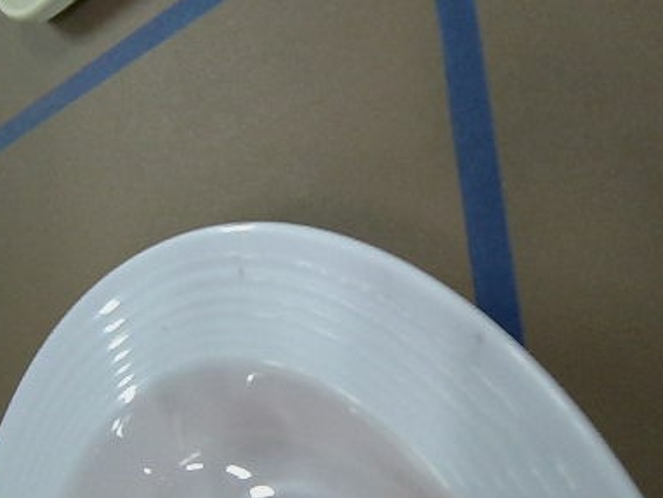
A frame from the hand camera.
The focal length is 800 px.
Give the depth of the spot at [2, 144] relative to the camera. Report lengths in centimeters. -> It's about 33.2 centimeters away.
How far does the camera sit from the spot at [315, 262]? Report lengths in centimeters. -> 16.1 centimeters, roughly.
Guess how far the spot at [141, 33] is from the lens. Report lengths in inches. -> Approximately 10.7 inches.
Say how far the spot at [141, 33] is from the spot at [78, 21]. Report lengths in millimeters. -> Around 42 millimeters, point to point.
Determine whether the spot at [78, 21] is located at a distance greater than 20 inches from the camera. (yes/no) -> no
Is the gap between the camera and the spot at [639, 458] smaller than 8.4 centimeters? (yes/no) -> no
